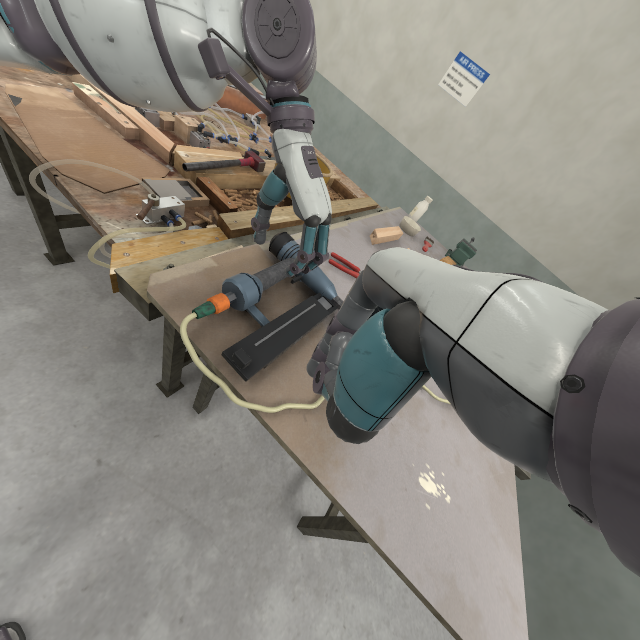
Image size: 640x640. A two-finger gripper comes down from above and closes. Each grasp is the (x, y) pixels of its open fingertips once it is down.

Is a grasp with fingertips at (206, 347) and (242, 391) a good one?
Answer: No

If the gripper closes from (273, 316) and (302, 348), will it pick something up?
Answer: Yes

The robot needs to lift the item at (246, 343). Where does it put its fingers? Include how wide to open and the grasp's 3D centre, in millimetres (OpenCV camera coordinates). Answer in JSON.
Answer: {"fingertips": [[260, 322], [296, 356]], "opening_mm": 89, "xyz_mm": [-75, 35, 424]}

